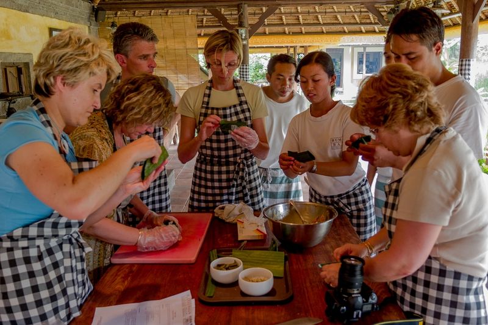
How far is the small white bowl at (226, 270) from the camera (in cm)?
139.5
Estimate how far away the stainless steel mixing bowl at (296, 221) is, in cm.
163.5
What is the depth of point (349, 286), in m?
1.161
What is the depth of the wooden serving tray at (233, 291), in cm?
132.8
